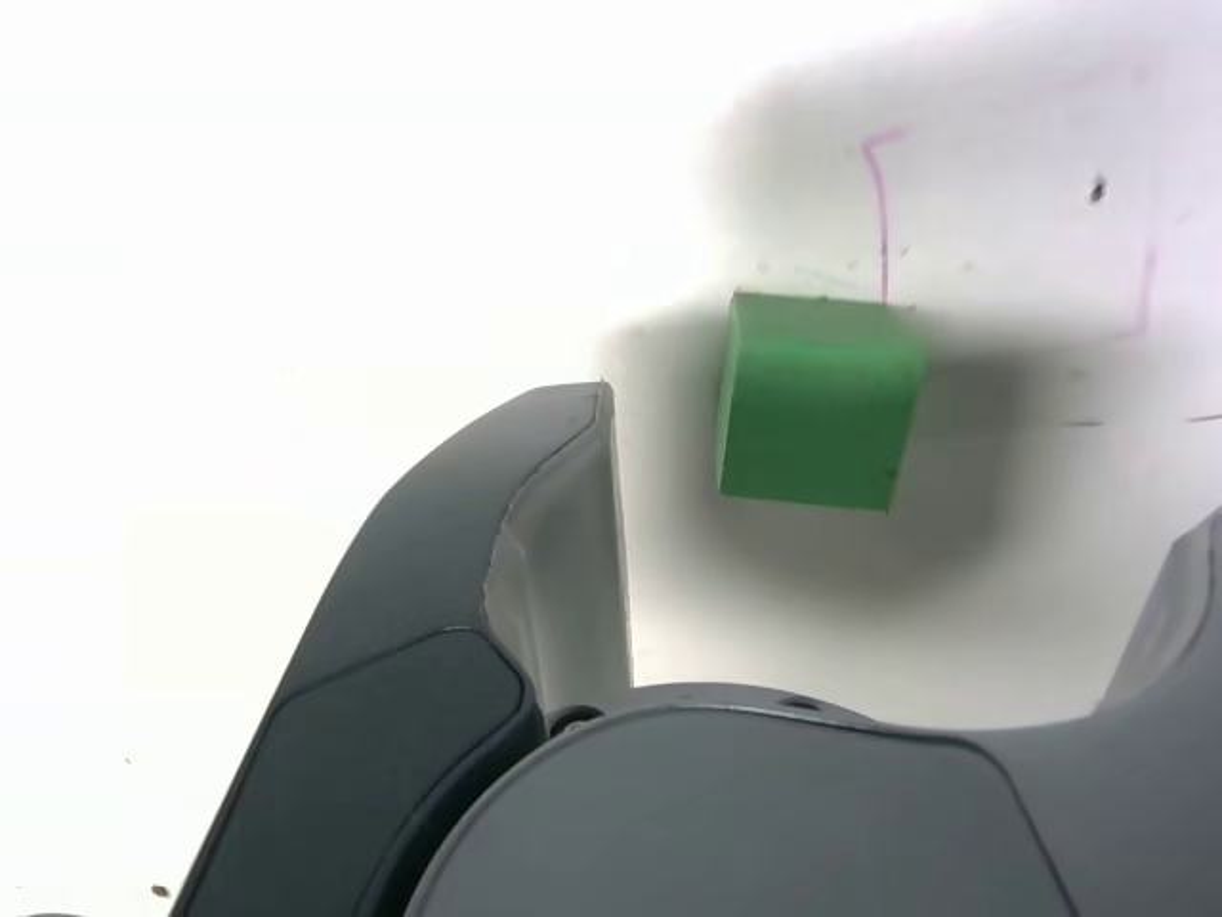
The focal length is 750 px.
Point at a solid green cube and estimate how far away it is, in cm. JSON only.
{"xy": [821, 407], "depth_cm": 17.0}
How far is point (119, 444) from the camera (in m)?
0.241
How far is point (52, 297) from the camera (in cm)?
22.1
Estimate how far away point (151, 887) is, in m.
0.350
